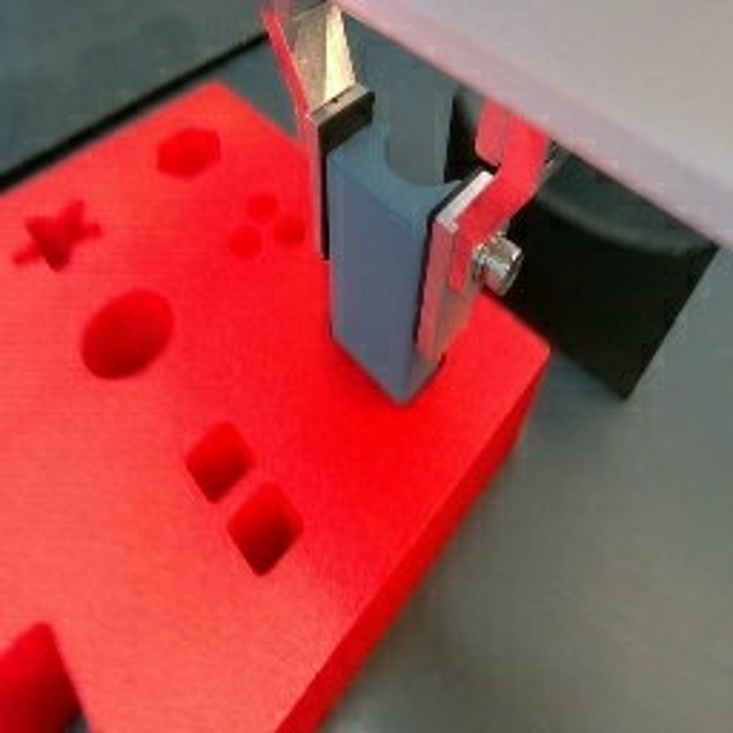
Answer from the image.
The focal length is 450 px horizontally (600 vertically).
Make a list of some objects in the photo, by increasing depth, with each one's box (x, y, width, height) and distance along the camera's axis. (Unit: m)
1. red shape sorting board: [0, 86, 547, 647], 0.137 m
2. black plastic part: [507, 157, 209, 238], 0.190 m

